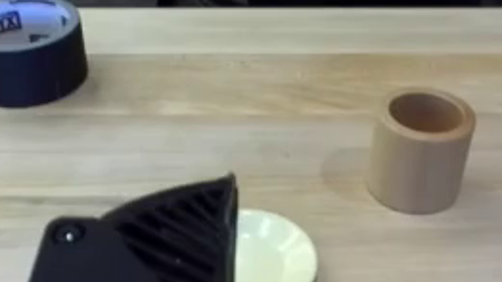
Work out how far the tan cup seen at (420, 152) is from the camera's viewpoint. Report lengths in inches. The depth is 15.9 inches.
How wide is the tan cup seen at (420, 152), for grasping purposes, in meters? Best guess: 0.056 meters.
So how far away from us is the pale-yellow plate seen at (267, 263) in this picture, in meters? It's roughly 0.391 meters from the lens.
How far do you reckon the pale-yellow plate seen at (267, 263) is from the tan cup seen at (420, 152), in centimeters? That's roughly 10.9 centimeters.
